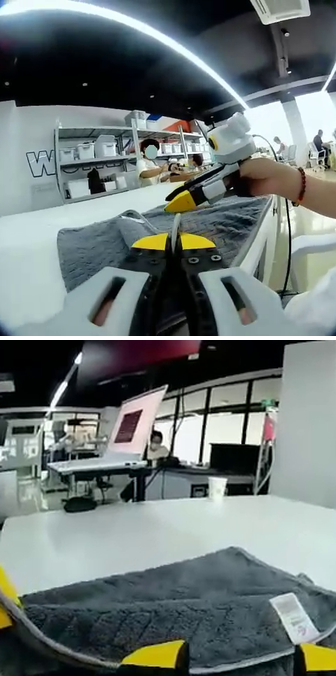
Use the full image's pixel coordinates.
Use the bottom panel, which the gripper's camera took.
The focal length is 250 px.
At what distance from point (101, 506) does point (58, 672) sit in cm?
63.2

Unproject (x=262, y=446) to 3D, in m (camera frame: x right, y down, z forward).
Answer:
(1.036, -0.714, 2.644)

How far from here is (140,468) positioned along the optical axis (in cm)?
74.4

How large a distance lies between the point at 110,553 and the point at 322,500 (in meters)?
2.511

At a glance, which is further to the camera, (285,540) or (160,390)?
(160,390)

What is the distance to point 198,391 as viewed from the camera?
4.710 metres

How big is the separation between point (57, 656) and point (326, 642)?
0.747ft

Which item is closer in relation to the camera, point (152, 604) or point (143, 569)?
point (152, 604)

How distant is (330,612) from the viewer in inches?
7.50

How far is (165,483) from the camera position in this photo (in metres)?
2.733

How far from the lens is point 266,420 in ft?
8.442

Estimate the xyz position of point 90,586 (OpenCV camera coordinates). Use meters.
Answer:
(-0.090, 0.083, 0.261)

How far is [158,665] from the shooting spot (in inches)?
3.02

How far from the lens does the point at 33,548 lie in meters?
0.395

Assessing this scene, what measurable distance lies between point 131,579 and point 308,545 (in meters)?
0.369

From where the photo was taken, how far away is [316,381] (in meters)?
2.151

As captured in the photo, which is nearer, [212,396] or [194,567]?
[194,567]
